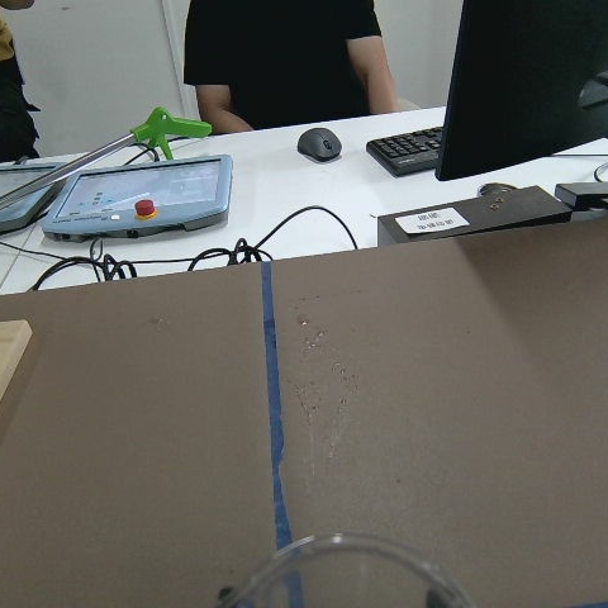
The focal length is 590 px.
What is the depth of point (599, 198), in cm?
79.6
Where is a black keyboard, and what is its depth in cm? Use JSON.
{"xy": [408, 152], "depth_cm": 103.9}
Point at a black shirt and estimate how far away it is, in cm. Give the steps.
Location: (279, 53)
Opposite edges: (185, 63), (350, 63)
Apparent span = 350 - 185 = 165 px
Actual span ~ 42.1 cm
Depth = focal length * actual span / apparent span = 590 * 42.1 / 165 = 150.5 cm
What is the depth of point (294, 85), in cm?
147.8
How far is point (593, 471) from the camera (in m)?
0.390
